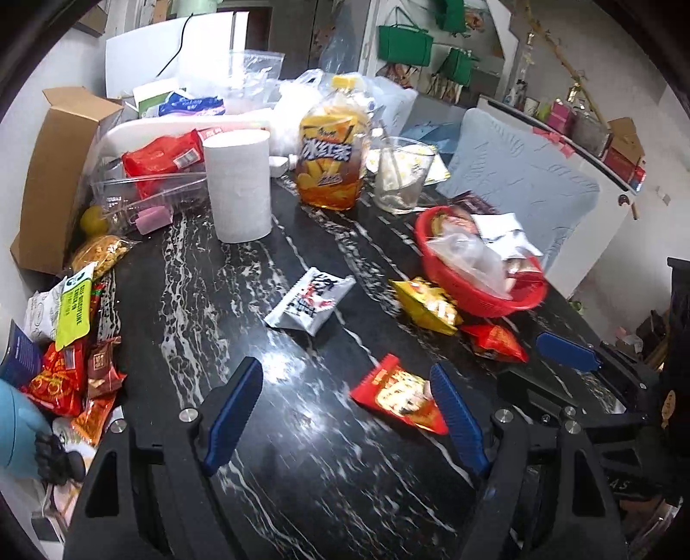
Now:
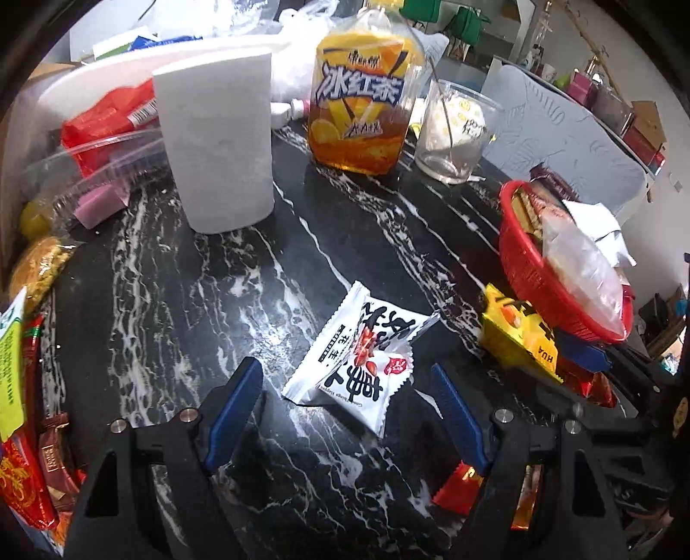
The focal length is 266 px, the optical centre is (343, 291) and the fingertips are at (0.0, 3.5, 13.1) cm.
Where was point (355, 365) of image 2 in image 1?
[302, 298]
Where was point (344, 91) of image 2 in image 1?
[316, 154]
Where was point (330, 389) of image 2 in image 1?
[288, 310]
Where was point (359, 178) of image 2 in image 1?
[329, 213]
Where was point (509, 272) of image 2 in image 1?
[425, 267]
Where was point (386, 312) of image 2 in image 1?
[323, 277]
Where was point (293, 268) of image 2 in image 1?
[279, 263]
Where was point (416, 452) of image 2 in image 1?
[340, 363]
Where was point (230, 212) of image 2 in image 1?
[243, 231]
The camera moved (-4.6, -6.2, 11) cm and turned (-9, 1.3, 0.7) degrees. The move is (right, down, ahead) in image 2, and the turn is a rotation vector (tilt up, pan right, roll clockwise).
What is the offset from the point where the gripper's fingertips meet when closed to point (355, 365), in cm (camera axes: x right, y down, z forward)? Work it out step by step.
In image 1: (302, 298)
Lens distortion: small
With the camera's turn undone = (302, 298) rotated by (9, -1.3, -0.7) degrees = (295, 257)
Shift in y = 257 - 365 = -108 px
Pixels from centre = 257 - 291 = -34 px
Depth = (focal length · move down - pixels from centre · move ahead) / shift = (266 · (-6.2) - (-34) · 11) / (-108) = (-1649.2 - (-374)) / (-108) = -1275.2 / (-108) = 11.8 cm
Right of the camera = (x - centre x) · depth / focal length = (355 - 343) · 11.8 / 266 = 0.5 cm
Down from the camera = (y - centre y) · depth / focal length = (365 - 291) · 11.8 / 266 = 3.3 cm
Offset = (right, down, depth) - fingertips = (0.5, 3.3, 11.8) - (0.0, 3.5, 13.1) = (0.5, -0.2, -1.3) cm
Would the fingertips close on that exact spot? yes
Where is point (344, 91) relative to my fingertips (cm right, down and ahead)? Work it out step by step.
In image 1: (316, 154)
Lens distortion: too large to triangulate
Depth ≈ 17.6 cm
Right of the camera ≈ 0.1 cm
Down from the camera ≈ -16.9 cm
Offset = (right, down, depth) - fingertips = (0.1, -16.9, 17.6) - (0.0, 3.5, 13.1) = (0.1, -20.4, 4.5) cm
Would the fingertips close on that exact spot? no
